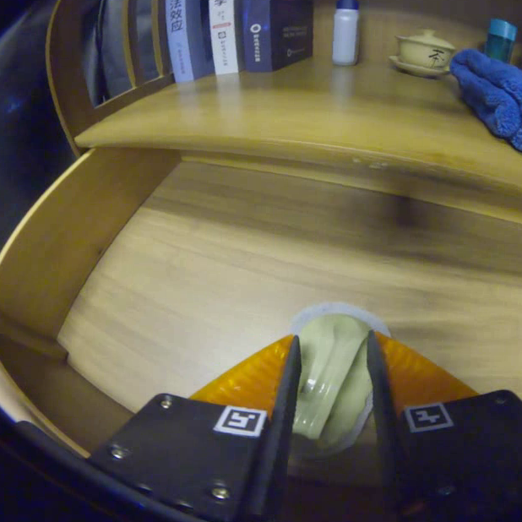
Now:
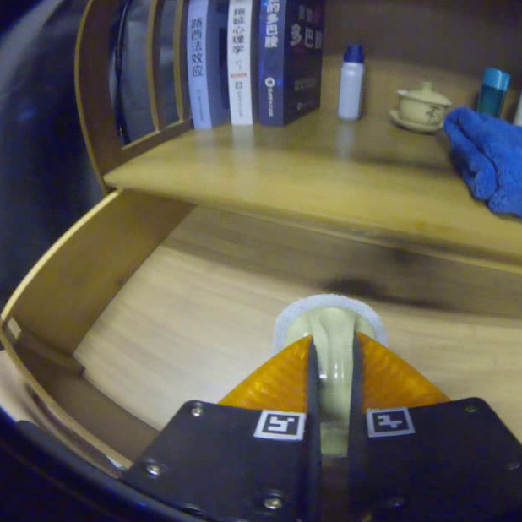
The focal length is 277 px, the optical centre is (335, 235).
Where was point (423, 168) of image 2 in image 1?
[431, 108]
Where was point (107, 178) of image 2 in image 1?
[79, 139]
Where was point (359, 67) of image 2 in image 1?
[354, 13]
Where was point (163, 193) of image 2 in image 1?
[136, 143]
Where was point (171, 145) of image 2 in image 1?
[148, 99]
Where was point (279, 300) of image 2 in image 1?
[269, 257]
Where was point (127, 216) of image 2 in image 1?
[102, 177]
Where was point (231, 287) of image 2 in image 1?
[217, 247]
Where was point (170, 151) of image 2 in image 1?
[147, 104]
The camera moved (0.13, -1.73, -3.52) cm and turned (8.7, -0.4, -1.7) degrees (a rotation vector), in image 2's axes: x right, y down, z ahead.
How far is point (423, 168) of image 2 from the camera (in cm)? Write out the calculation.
In image 1: (431, 108)
Lens distortion: too large to triangulate
Estimated depth ≈ 25.1 cm
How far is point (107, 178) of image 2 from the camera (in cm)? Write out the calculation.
In image 1: (79, 139)
Lens distortion: too large to triangulate
Estimated depth ≈ 20.8 cm
